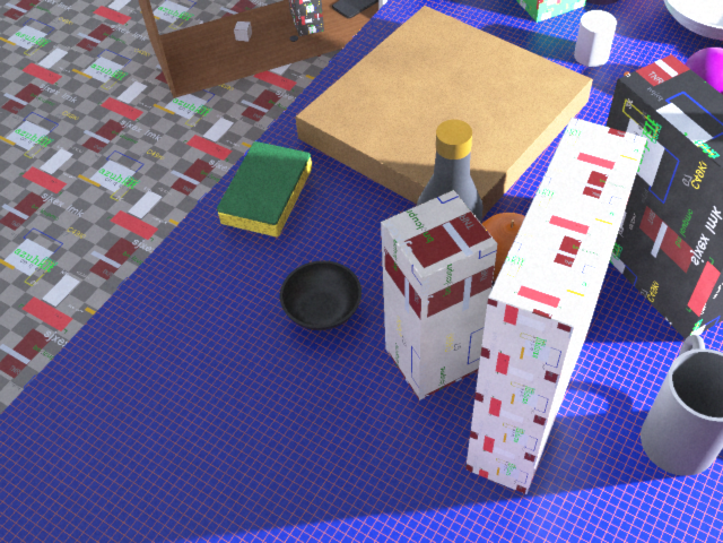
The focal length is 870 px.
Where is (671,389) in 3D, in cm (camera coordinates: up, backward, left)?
(-9.6, -70.5, -25.3)

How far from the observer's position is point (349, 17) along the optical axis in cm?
213.8

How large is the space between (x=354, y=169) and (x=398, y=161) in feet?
0.22

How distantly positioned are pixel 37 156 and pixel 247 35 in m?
0.57

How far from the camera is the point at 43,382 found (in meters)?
0.86

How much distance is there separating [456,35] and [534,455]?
591 millimetres

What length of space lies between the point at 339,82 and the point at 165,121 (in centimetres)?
101.0

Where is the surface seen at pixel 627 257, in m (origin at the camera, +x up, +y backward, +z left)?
(0.014, -0.883, -0.271)

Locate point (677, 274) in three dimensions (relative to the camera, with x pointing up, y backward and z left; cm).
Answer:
(-0.3, -82.0, -29.9)

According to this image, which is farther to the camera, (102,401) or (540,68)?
(540,68)

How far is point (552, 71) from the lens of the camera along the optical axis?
3.421ft

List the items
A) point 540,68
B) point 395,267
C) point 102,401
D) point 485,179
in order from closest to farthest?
point 395,267 < point 102,401 < point 485,179 < point 540,68

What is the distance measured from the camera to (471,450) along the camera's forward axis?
74.8cm

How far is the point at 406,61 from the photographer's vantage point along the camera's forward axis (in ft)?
3.50

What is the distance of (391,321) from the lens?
801mm

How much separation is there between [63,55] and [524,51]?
1424 millimetres

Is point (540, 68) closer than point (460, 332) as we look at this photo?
No

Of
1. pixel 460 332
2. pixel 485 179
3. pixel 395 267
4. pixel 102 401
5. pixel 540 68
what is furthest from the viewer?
pixel 540 68

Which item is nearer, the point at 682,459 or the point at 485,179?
the point at 682,459

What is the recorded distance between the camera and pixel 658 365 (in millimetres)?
839

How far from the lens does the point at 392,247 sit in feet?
2.31

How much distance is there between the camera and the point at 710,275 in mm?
777

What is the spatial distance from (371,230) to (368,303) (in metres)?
0.10
